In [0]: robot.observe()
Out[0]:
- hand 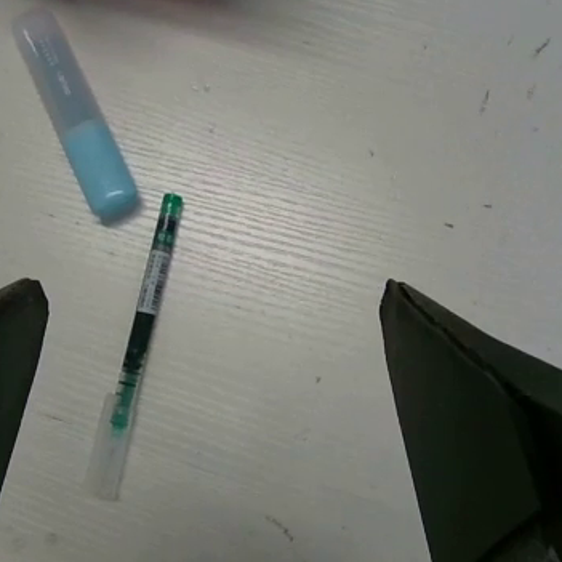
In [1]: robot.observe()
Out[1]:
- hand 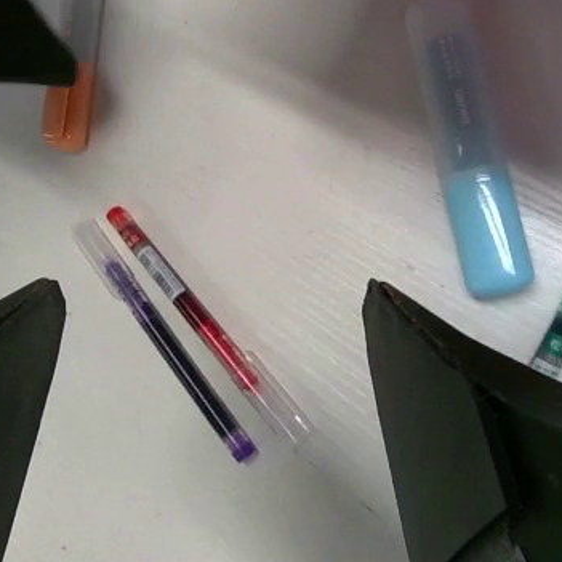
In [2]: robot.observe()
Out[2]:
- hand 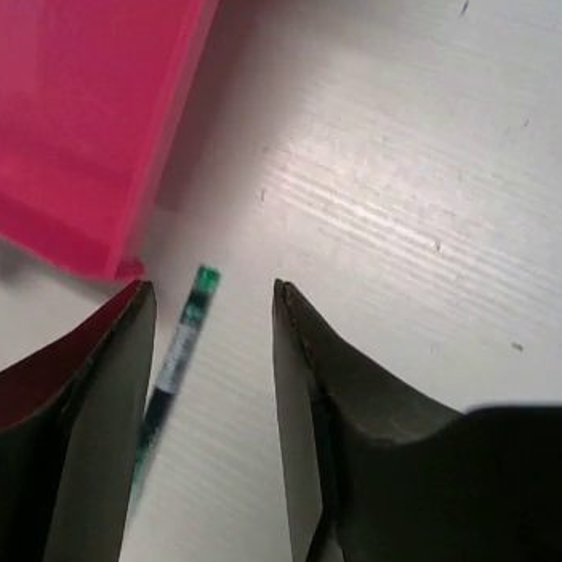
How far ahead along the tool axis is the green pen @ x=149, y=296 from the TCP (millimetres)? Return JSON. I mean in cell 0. {"answer_mm": 79}
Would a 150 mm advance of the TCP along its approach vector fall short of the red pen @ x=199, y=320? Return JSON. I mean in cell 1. {"answer": false}
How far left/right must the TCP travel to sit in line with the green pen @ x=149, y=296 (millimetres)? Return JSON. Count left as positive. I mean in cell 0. {"left_mm": 36}
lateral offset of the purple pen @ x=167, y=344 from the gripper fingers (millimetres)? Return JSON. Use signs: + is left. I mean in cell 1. {"left_mm": 27}
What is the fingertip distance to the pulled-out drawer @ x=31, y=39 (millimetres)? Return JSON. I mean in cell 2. {"answer_mm": 192}
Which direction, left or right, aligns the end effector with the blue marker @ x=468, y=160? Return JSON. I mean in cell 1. {"answer": "right"}
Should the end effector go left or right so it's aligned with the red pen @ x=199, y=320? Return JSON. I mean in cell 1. {"answer": "left"}
